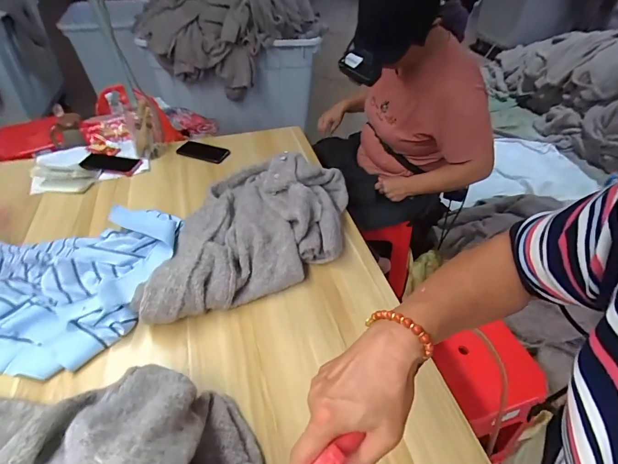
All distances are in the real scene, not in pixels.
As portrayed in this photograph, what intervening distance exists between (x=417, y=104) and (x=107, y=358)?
3.045 feet

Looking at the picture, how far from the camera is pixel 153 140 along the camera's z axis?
1.08 metres

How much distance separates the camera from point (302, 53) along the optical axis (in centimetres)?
177.0

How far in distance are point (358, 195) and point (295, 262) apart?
392mm

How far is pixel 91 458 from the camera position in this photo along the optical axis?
1.089 feet

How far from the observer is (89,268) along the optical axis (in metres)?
0.68

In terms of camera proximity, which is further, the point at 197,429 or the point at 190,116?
the point at 190,116

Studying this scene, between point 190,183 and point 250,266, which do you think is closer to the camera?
point 250,266

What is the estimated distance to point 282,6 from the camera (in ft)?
5.06

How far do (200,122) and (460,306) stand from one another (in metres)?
1.35

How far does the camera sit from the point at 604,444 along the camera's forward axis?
0.23 meters

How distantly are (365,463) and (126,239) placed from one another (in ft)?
2.19

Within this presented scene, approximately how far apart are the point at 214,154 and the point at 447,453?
937 millimetres

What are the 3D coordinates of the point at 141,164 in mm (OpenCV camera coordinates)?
(-489, -197, 1038)

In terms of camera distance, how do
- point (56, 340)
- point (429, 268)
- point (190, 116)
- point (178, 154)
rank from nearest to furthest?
1. point (56, 340)
2. point (178, 154)
3. point (190, 116)
4. point (429, 268)

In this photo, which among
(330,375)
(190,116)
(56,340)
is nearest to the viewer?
(330,375)

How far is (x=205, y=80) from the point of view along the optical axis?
1717mm

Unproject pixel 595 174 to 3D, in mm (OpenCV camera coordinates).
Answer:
(1824, -369, 2253)

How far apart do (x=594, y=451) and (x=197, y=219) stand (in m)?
0.76

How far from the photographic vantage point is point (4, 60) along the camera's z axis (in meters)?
1.85

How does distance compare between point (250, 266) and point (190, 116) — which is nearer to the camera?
point (250, 266)

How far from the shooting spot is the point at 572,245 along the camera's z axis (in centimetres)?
27.8

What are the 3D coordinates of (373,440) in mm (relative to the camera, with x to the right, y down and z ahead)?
(49, 159, 270)
